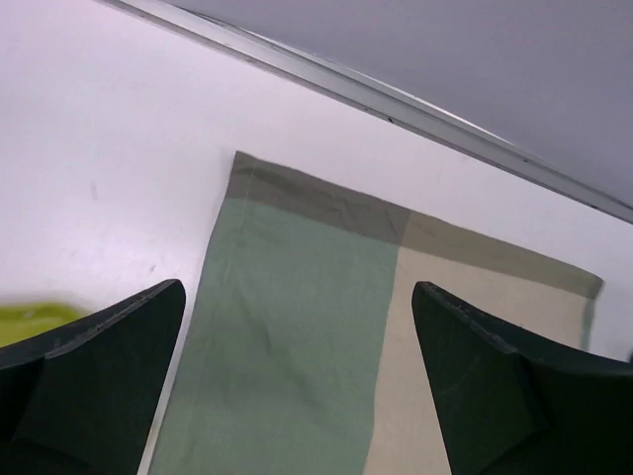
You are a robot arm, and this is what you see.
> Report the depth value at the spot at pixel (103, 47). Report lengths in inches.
The spot at pixel (103, 47) sits about 15.1 in away.
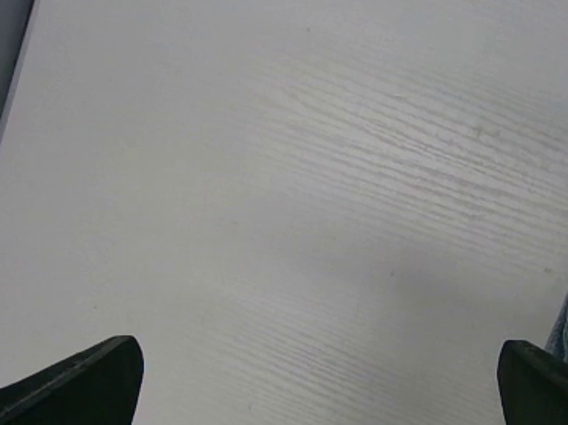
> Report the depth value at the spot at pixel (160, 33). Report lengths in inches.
The spot at pixel (160, 33) sits about 12.9 in away.
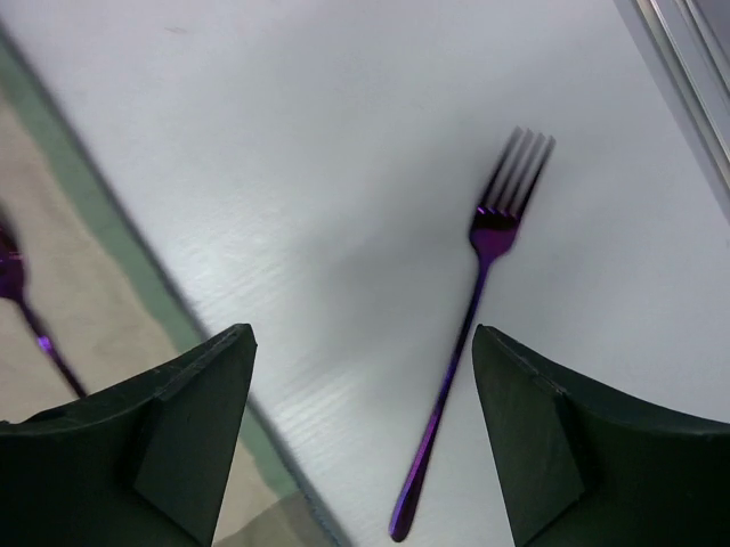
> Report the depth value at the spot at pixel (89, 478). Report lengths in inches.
The spot at pixel (89, 478) sits about 2.5 in away.
